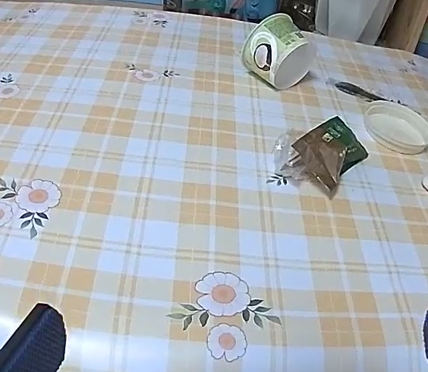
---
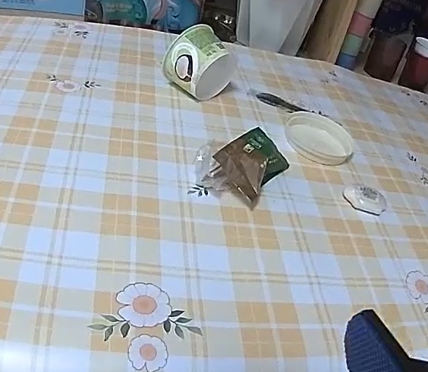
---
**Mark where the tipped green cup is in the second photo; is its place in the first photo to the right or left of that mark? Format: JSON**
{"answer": "right"}

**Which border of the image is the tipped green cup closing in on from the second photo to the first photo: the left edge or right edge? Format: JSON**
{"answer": "right edge"}

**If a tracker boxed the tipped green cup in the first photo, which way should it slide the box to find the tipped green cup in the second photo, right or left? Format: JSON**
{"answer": "left"}

